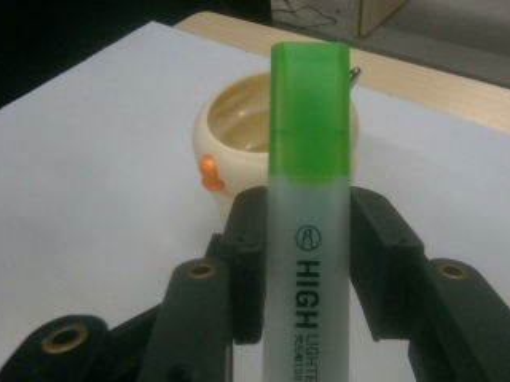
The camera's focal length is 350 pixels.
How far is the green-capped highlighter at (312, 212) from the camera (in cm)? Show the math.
Real size ≈ 1.9 cm
Endpoints: (267, 212), (347, 212)
Size in pixels = 347 − 267 = 80 px
Distance = focal length × real size ÷ size in pixels = 350 × 1.9 ÷ 80 = 8.3 cm
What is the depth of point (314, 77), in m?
0.081
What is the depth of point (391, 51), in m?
1.650
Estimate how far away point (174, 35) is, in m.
0.499
